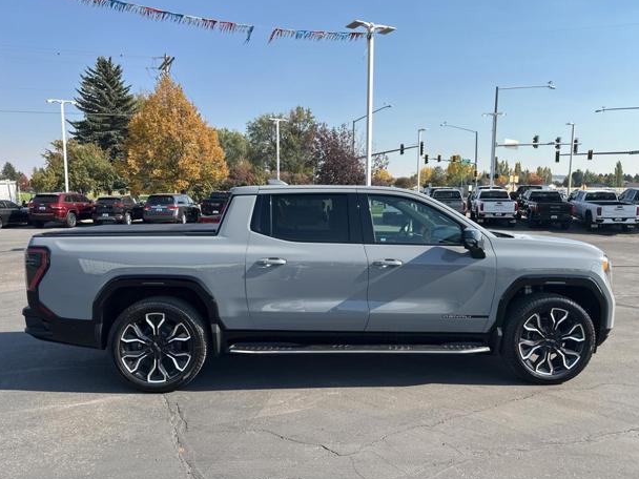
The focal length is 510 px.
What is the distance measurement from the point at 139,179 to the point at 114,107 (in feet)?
113

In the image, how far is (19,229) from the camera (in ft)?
84.0

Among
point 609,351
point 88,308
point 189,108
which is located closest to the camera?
point 88,308

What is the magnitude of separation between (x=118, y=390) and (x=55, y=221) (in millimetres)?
23959

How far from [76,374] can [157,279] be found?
4.98ft

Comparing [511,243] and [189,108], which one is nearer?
[511,243]

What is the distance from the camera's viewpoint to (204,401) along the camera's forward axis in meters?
4.40

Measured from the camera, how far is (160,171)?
35593 millimetres

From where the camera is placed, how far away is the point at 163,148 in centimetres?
3547

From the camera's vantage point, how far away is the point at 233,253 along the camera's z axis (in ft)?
14.7

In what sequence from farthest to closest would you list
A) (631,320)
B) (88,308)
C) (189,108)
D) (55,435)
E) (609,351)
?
(189,108), (631,320), (609,351), (88,308), (55,435)

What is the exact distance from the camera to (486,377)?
16.4 ft

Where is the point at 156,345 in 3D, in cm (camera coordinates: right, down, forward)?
(-145, 94, 453)

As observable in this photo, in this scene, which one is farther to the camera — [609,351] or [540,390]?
[609,351]

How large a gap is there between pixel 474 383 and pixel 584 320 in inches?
44.9

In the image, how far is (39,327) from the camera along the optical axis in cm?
457

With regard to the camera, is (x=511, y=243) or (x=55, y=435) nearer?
(x=55, y=435)

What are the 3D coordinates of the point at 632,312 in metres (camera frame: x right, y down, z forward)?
(4.69, 1.09, 7.72)

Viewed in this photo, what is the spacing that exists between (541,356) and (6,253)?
1534cm

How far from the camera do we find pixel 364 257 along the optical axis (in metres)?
4.49

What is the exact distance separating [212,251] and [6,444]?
6.76ft

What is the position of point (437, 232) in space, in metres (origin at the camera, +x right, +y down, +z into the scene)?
(1.08, -0.06, 4.67)

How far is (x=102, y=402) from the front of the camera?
438 cm
